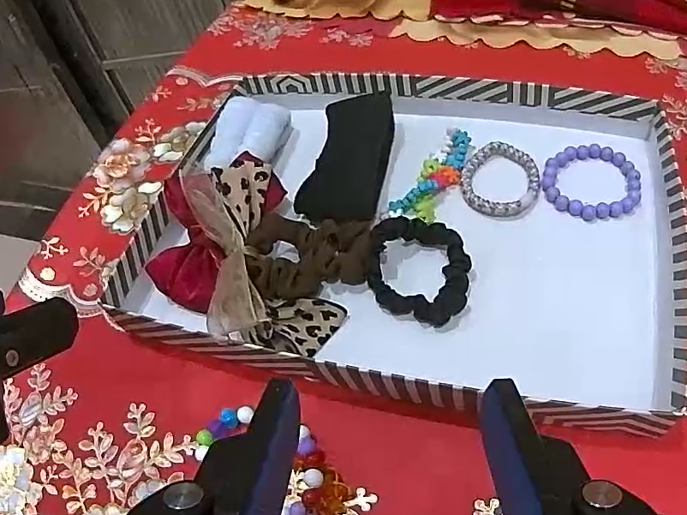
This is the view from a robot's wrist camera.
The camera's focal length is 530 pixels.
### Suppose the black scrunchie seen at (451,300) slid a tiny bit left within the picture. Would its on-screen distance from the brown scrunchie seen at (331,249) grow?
no

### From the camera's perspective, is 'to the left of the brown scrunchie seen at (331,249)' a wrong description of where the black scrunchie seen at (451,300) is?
yes

